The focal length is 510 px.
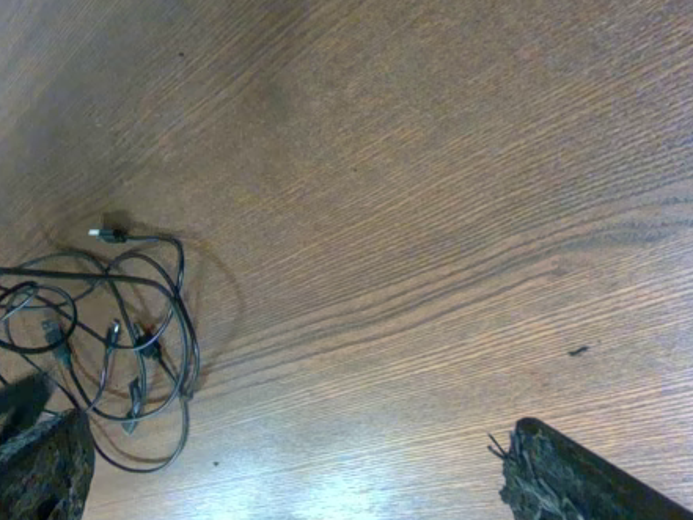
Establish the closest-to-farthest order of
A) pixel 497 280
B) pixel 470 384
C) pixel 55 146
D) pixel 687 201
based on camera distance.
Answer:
pixel 687 201
pixel 497 280
pixel 470 384
pixel 55 146

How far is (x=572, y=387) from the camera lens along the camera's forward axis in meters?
0.28

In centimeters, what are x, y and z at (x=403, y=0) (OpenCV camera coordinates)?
(2.9, -13.3, 26.1)

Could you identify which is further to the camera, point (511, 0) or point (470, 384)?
point (470, 384)

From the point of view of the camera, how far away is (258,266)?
0.34 meters

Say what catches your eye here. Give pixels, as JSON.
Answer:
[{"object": "cables", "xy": [121, 341]}]

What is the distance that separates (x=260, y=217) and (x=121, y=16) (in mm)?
169

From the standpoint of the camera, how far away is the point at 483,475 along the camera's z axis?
1.020 ft

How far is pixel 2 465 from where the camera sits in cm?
6.6

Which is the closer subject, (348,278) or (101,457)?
(348,278)

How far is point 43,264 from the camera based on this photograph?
1.411 ft

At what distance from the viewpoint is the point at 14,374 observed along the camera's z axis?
493 mm

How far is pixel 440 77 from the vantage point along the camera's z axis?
10.36 inches

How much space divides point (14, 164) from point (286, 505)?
0.36 m

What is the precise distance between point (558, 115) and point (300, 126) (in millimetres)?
138

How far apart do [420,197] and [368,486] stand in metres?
0.20

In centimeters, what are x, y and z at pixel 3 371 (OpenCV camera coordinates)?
(-35.4, 11.6, 49.9)

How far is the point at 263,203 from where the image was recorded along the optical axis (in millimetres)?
323
